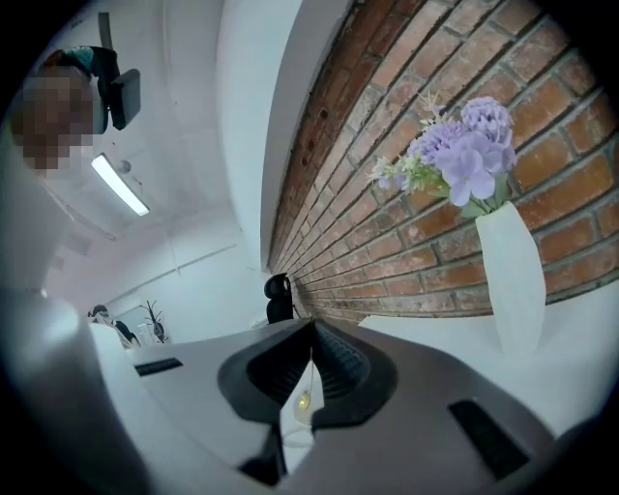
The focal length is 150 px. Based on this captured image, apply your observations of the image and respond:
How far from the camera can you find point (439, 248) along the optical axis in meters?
0.244

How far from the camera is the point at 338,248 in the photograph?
55.7cm

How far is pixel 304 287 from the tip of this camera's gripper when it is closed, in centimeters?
107.0

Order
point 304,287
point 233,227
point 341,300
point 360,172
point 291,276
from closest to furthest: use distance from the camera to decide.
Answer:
point 360,172
point 341,300
point 304,287
point 291,276
point 233,227

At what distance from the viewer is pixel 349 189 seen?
0.402m

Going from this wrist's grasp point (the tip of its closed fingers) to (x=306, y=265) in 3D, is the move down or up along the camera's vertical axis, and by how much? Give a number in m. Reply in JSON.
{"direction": "down", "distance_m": 0.061}

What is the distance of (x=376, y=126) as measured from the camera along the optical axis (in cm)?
25.2

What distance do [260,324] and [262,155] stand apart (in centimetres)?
186.4

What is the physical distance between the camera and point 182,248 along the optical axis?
7.569 ft

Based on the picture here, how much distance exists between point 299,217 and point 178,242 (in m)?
2.997

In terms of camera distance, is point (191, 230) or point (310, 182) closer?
point (310, 182)

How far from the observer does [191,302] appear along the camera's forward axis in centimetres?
208.8

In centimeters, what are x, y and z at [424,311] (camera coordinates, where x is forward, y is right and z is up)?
(31.4, 30.2, -17.1)

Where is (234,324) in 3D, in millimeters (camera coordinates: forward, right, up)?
(2209, -1327, -1338)

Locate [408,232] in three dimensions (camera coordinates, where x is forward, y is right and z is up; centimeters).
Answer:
(29.6, 22.2, 3.4)

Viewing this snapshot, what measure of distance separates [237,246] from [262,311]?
134.9 centimetres

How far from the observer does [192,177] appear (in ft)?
6.226

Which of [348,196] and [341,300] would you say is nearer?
[348,196]

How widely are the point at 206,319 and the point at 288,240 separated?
2347mm

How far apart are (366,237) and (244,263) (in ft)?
8.779

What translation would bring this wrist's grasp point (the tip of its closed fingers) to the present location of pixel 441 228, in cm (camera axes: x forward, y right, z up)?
(12.2, 26.2, 9.0)

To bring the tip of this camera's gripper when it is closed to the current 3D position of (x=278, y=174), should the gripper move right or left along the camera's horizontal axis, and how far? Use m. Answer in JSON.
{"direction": "left", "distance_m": 0.139}

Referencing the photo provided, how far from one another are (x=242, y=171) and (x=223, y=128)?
2.473 ft

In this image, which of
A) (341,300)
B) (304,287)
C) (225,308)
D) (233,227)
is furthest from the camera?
(233,227)

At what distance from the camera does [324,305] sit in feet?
3.000

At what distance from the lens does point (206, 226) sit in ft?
8.548
